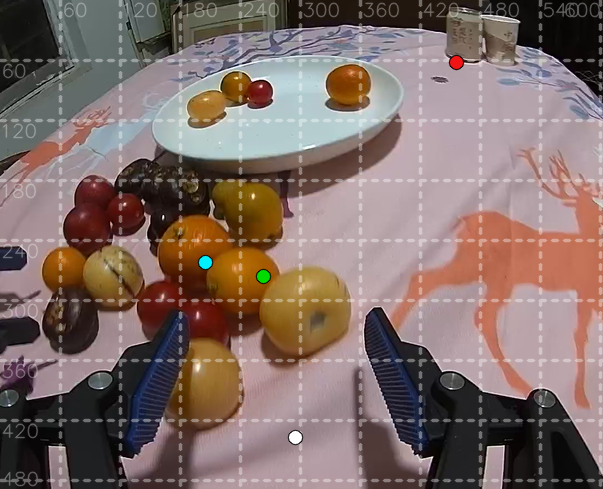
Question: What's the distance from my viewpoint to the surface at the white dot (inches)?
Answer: From the lens, the surface at the white dot is about 5.1 inches away.

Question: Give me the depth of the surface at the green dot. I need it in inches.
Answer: The camera sees the surface at the green dot at a depth of 6.6 inches.

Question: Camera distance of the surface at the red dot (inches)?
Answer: The camera is separated from the surface at the red dot by 18.3 inches.

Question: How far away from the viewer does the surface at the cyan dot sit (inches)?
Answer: By my estimate, the surface at the cyan dot is 7.1 inches from the camera.

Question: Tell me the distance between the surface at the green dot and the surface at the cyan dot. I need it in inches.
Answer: Measured point to point, the surface at the green dot and the surface at the cyan dot are 1.4 inches apart.

